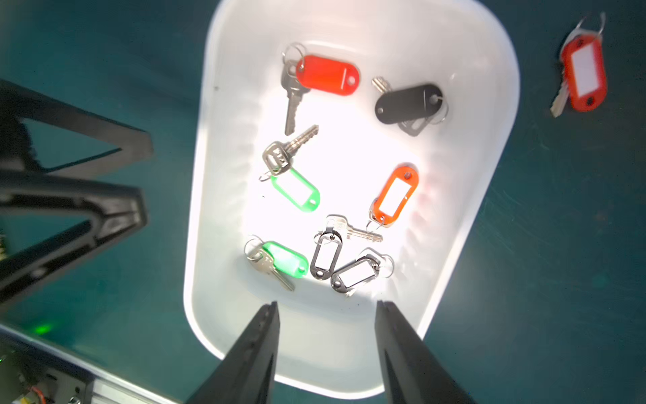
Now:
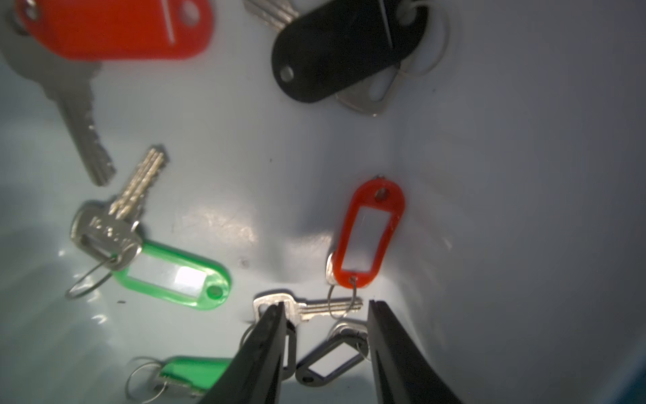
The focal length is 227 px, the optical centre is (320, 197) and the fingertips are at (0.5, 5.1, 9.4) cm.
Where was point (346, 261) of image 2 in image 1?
[381, 206]
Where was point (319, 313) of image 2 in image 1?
[357, 237]
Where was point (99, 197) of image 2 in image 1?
[282, 141]
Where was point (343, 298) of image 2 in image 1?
[373, 233]
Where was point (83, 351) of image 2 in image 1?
[238, 215]
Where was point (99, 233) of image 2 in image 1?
[276, 156]
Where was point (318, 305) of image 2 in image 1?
[358, 232]
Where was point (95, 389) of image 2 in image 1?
[232, 239]
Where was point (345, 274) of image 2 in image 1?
[379, 213]
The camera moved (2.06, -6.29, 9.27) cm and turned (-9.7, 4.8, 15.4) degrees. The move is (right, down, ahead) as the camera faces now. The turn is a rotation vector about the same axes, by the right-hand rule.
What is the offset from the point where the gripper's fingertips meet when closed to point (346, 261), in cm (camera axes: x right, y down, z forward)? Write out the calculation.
Match in image 1: (381, 206)
Lens distortion: small
With the camera's turn undone = (381, 206) rotated by (9.7, -4.8, -15.4) degrees = (357, 154)
Disparity in y = 154 - 261 = -107 px
Pixels from centre = 154 - 197 = -43 px
Depth = (focal length * move down - pixels from centre * move ahead) / disparity = (227 * (-6.29) - (-43) * 9.27) / (-107) = (-1427.83 - (-398.61)) / (-107) = -1029.22 / (-107) = 9.6 cm
Right of the camera ≈ 1.1 cm
Down from the camera ≈ 2.5 cm
From the fingertips = (right, down, depth) - fingertips = (1.1, 2.5, 9.6) - (0.5, 5.1, 9.4) = (0.6, -2.6, 0.2) cm
Would the fingertips close on that exact spot? no
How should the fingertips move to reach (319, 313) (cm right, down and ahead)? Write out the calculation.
Match in image 1: (357, 237)
Lens distortion: small
With the camera's turn undone = (357, 237) rotated by (9.7, -4.8, -15.4) degrees = (342, 190)
Disparity in y = 190 - 313 = -123 px
Pixels from centre = 190 - 197 = -7 px
Depth = (focal length * move down - pixels from centre * move ahead) / disparity = (227 * (-6.29) - (-7) * 9.27) / (-123) = (-1427.83 - (-64.89)) / (-123) = -1362.94 / (-123) = 11.1 cm
Right of the camera ≈ -0.1 cm
Down from the camera ≈ 5.3 cm
From the fingertips = (right, down, depth) - fingertips = (-0.1, 5.3, 11.1) - (0.5, 5.1, 9.4) = (-0.6, 0.2, 1.7) cm
Would the fingertips close on that exact spot? maybe
